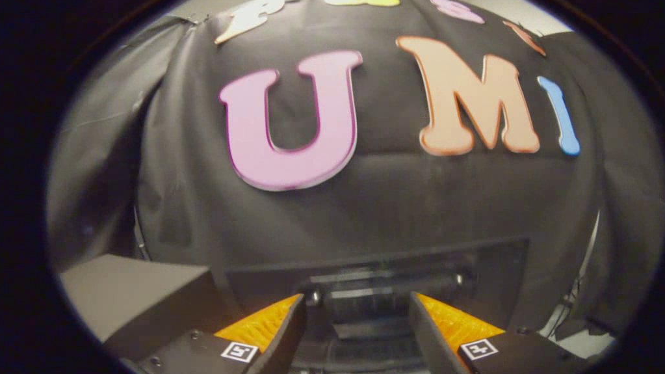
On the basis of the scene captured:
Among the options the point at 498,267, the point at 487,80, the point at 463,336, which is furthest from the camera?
the point at 487,80

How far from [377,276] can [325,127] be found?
0.929 feet

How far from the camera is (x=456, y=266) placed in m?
0.159

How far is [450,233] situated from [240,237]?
1.383 feet

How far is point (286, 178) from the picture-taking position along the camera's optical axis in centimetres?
37.9

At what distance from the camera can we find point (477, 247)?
15.8 cm

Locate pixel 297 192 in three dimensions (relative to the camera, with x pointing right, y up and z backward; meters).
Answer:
(-0.063, -0.011, -0.381)

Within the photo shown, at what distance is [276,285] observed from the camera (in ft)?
0.595

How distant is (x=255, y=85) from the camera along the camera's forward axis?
0.374 metres

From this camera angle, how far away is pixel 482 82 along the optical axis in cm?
30.1

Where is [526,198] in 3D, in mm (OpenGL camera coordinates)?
(413, -11, -317)

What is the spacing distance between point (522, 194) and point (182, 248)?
80.5cm

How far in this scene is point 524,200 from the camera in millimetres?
318

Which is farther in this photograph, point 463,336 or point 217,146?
point 217,146

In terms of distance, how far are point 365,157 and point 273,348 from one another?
331mm

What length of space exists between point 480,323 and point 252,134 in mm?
440

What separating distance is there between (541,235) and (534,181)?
0.159 metres

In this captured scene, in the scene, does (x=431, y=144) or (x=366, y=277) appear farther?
(x=431, y=144)

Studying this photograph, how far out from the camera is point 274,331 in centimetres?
8.2

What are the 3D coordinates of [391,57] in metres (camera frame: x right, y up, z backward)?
(0.098, 0.290, -0.325)

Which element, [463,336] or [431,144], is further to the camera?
[431,144]

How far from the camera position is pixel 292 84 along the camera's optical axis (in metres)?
0.362

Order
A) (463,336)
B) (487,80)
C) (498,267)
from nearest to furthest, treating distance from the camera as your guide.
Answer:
(463,336), (498,267), (487,80)
